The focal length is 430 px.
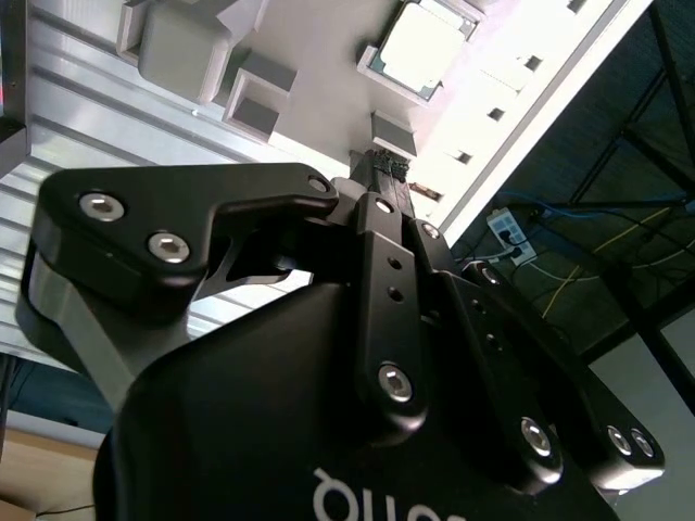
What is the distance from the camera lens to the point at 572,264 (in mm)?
1442

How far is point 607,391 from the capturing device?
10.6cm

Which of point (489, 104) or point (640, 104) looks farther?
point (640, 104)

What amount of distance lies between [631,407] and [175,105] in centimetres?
176.1

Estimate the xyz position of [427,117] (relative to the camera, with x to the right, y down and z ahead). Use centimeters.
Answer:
(6.0, -10.3, 31.3)

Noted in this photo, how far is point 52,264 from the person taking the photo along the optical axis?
2.92 inches

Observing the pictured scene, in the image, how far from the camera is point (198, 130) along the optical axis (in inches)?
12.95

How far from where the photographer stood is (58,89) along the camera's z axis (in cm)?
31.1

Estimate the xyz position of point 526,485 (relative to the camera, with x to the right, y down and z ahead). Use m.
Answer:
(0.030, 0.038, 0.072)

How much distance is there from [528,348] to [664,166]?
1.191 m

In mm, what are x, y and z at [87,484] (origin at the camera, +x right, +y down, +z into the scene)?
(-598, 524, 986)

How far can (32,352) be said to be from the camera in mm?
507

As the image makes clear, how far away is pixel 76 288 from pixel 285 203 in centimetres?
4.9

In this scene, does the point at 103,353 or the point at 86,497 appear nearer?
the point at 103,353

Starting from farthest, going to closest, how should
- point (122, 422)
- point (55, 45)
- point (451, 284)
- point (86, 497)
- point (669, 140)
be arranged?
point (669, 140) > point (86, 497) > point (55, 45) > point (451, 284) > point (122, 422)

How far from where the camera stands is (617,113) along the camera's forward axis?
1.110 m

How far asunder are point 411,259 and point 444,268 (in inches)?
0.76

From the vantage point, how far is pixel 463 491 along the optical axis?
6.9 centimetres

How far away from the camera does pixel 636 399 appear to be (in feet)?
4.895

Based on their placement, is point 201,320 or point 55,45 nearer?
point 55,45

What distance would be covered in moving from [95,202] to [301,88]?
25.1 cm

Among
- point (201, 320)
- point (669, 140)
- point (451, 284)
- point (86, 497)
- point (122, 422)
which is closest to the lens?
point (122, 422)

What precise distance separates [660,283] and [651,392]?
14.69 inches
